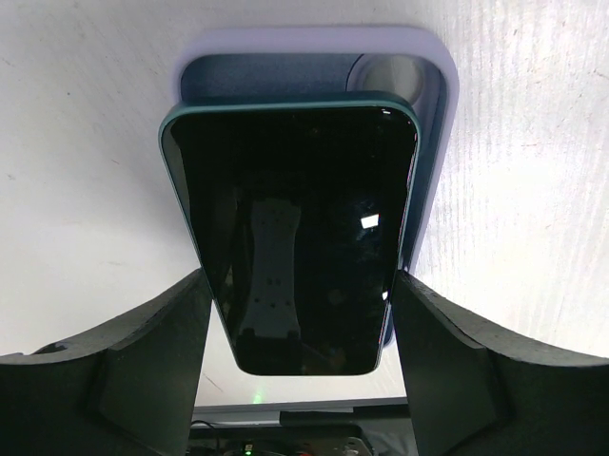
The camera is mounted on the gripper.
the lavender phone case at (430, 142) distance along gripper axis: 1.1 centimetres
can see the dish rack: no
